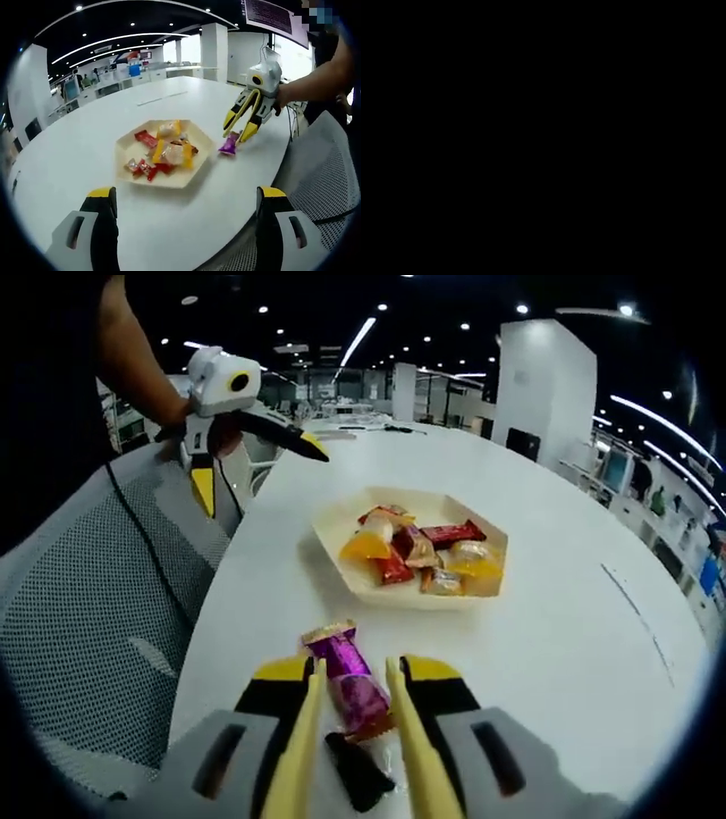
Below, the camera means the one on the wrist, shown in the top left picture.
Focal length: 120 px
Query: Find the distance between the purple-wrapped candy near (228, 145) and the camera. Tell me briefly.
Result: I'd say 0.8 feet.
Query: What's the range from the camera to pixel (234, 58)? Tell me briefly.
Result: Roughly 12.7 feet from the viewpoint.
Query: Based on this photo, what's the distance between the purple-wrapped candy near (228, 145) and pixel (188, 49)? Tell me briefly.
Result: Roughly 20.8 feet in a straight line.
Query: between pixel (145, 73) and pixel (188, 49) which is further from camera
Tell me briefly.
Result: That would be pixel (188, 49).
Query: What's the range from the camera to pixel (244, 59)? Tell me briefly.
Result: I'd estimate 11.7 feet.
